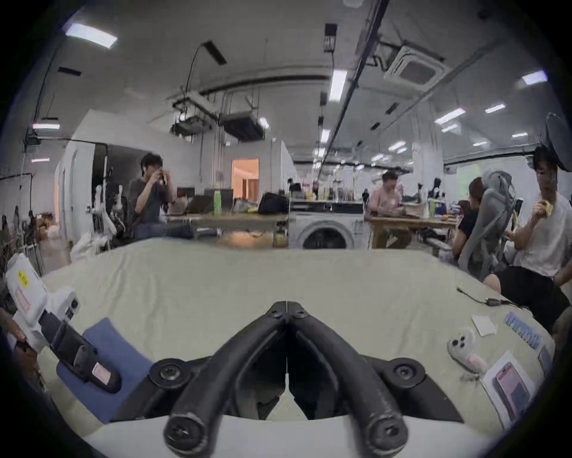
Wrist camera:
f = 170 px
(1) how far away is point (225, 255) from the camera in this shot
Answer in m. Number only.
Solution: 0.842
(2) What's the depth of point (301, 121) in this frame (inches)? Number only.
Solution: 251.1
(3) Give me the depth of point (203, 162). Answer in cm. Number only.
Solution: 545.7
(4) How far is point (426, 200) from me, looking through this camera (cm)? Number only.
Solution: 135.0
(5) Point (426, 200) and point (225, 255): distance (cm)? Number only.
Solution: 189.9
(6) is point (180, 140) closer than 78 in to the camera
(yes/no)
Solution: no
